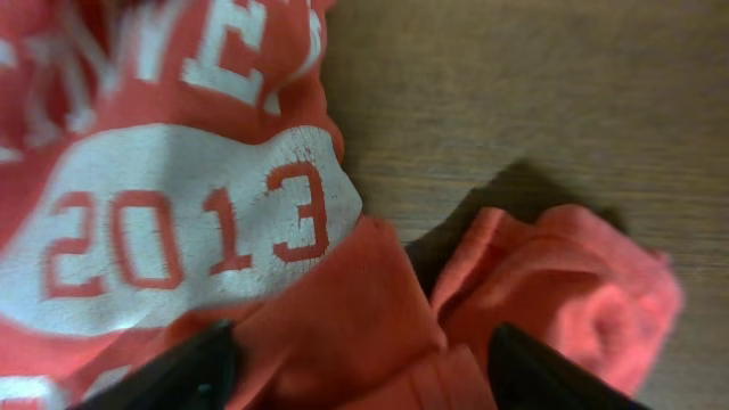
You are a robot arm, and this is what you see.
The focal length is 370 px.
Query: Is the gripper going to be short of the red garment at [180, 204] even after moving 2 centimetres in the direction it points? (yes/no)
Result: yes
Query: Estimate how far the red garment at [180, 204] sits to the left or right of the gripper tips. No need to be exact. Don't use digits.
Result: six centimetres left
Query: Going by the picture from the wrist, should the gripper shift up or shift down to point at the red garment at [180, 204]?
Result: up
